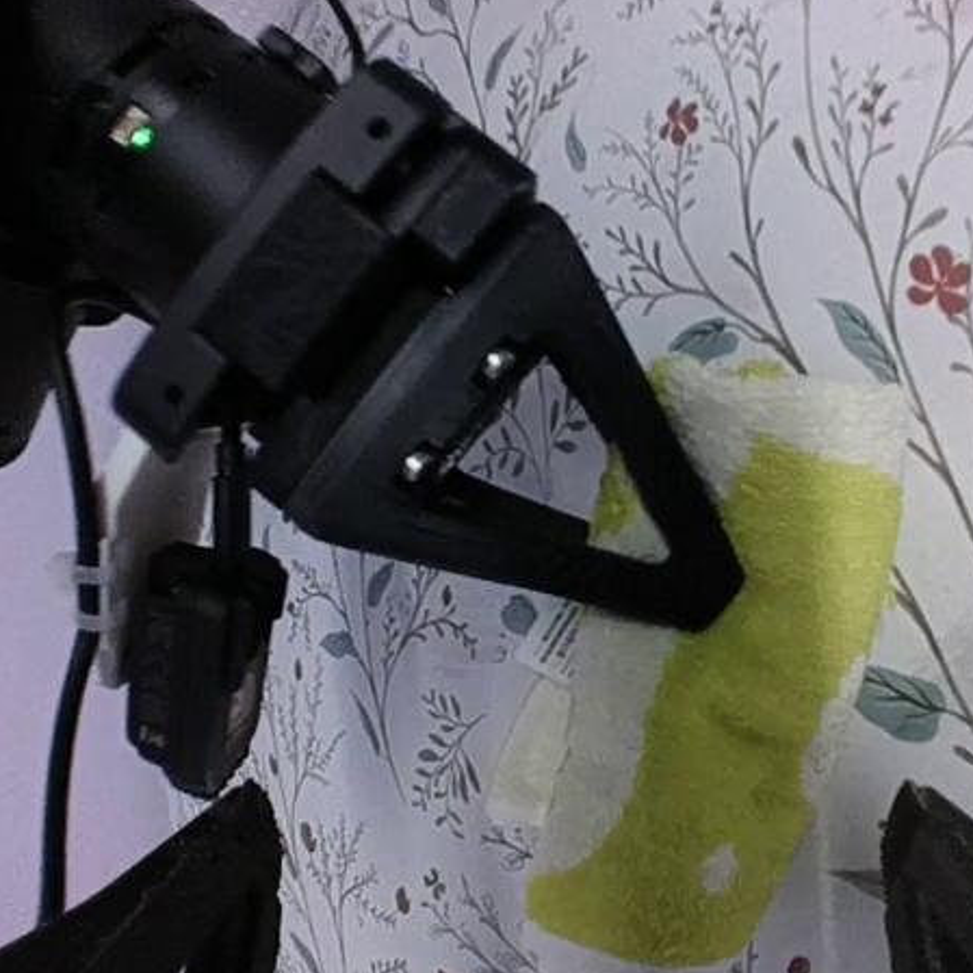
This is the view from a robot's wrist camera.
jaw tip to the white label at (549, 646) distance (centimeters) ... 11
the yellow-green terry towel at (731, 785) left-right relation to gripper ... right
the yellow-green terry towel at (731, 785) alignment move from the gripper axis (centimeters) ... right: 3, down: 4
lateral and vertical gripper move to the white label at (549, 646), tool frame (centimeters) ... left: 1, down: 5
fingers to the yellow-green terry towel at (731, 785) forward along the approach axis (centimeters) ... 4
